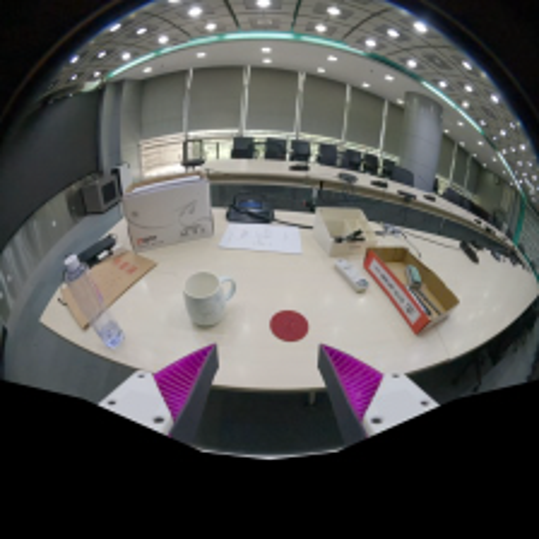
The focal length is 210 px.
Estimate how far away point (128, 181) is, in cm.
330.6
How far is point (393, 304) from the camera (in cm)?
54.7
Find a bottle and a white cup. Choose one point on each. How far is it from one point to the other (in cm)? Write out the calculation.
Bottle: pixel (104, 326), depth ≈ 32.0 cm
White cup: pixel (205, 299), depth ≈ 39.6 cm
Offset in the image plane ≈ 22.7 cm
Depth offset = 39.6 − 32.0 = 7.6 cm
Distance = √(offset in the image plane² + depth offset²) = √(22.7² + 7.6²) = 23.9 cm
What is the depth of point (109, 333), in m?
0.333
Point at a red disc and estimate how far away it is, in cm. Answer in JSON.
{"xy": [289, 326], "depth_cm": 47.3}
